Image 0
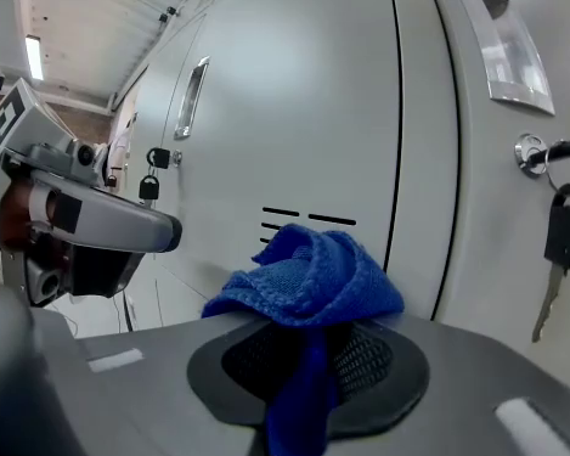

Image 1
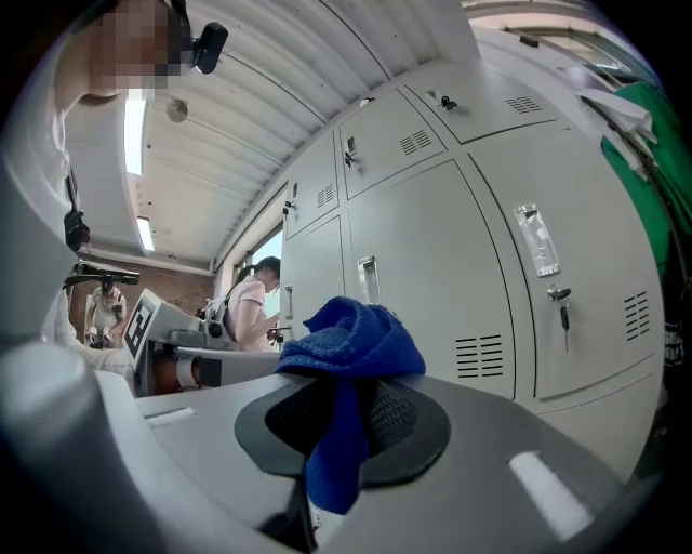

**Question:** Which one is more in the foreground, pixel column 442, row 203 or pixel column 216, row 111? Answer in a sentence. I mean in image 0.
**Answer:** Comparing pixel column 442, row 203 and pixel column 216, row 111, the smaller distance from the camera belongs to pixel column 442, row 203.

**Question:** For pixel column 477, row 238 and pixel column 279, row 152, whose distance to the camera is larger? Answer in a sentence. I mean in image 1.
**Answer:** Looking at pixel column 477, row 238 and pixel column 279, row 152, the one further back is pixel column 279, row 152.

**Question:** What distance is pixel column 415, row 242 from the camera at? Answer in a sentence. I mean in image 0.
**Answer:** In camera coordinates, pixel column 415, row 242 has a depth of 7.9 cm.

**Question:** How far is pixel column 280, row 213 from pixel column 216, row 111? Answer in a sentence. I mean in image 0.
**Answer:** The distance separating pixel column 280, row 213 and pixel column 216, row 111 is roughly 12.6 cm.

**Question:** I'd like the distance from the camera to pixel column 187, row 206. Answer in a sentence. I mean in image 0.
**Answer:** Pixel column 187, row 206 sits 18.7 cm from the camera.

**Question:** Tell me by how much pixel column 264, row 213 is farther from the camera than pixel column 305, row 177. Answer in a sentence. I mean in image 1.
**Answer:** The difference in camera distance, pixel column 264, row 213 minus pixel column 305, row 177, is 149.7 cm.

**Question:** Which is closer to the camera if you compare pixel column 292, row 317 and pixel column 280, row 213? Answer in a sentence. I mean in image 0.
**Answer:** Between pixel column 292, row 317 and pixel column 280, row 213, the one more in the foreground is pixel column 292, row 317.

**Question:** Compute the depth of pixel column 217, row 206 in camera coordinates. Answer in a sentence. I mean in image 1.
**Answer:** The camera sees pixel column 217, row 206 at a depth of 208.8 cm.

